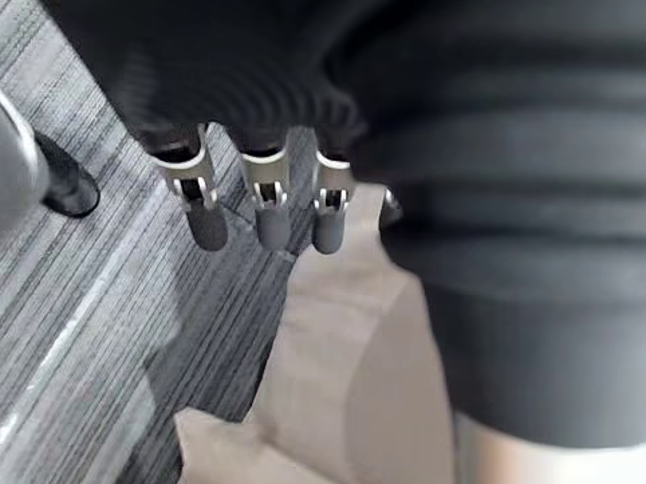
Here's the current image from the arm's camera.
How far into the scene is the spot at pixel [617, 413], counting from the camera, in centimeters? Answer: Roughly 5.9 cm.
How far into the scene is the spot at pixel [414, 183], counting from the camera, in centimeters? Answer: Roughly 6.2 cm.
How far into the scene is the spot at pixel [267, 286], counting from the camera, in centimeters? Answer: Roughly 63.8 cm.
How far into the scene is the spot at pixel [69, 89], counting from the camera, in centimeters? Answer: Roughly 57.3 cm.
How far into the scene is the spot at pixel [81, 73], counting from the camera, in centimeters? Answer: Roughly 58.4 cm.
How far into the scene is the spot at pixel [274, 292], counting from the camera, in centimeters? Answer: Roughly 63.9 cm.
